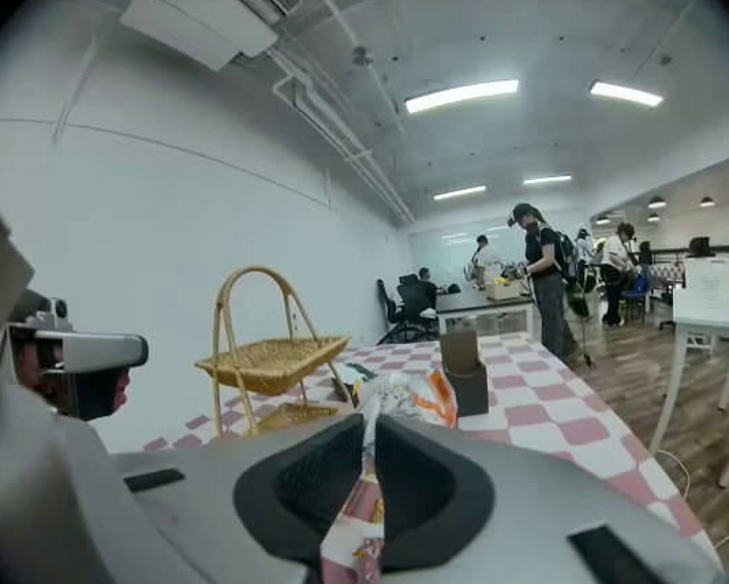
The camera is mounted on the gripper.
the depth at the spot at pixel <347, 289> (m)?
2.592 m
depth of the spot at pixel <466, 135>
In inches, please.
122.3 in
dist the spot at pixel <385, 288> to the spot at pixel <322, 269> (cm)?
175.4 cm
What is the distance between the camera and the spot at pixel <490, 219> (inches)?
170.2 in
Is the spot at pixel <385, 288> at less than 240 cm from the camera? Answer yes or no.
no
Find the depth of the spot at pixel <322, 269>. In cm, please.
217.8 cm
